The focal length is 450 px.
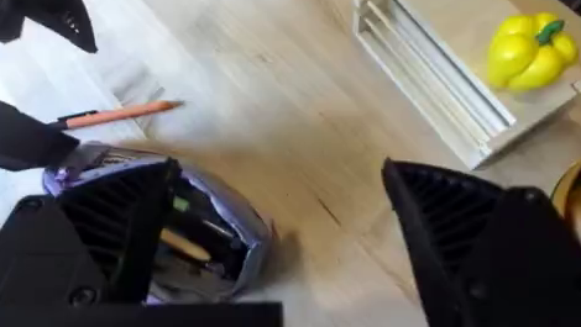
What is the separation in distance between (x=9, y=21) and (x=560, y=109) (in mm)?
441

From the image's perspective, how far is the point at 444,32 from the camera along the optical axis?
15.62 inches

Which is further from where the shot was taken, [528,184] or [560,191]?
[528,184]

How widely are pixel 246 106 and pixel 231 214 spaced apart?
149mm

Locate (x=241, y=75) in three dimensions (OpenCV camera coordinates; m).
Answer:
(-0.052, -0.093, 0.473)

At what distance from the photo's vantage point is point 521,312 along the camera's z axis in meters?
0.105

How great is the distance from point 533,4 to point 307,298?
1.172 ft

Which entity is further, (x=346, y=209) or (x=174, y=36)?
(x=174, y=36)

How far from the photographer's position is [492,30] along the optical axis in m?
0.395

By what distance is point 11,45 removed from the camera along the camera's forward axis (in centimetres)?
51.8

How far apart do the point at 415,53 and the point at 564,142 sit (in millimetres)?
155

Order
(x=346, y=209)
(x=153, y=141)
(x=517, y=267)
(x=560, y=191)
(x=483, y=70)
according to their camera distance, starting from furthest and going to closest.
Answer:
(x=153, y=141) → (x=346, y=209) → (x=483, y=70) → (x=560, y=191) → (x=517, y=267)

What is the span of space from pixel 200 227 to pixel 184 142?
10.5cm

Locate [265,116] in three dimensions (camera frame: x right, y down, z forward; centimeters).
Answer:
(-2.6, -4.8, 45.8)

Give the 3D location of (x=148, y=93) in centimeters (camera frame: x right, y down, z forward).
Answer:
(-15.3, -7.6, 48.1)

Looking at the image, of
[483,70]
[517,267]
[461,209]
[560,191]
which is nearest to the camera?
[517,267]

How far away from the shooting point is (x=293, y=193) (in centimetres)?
43.5

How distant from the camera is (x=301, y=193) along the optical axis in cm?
43.4

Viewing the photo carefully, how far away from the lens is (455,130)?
419 millimetres

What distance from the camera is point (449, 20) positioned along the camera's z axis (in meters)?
0.401

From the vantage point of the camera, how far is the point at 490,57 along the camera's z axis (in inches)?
14.15

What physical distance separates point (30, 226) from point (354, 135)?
345 mm

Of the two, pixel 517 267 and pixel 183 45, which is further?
pixel 183 45
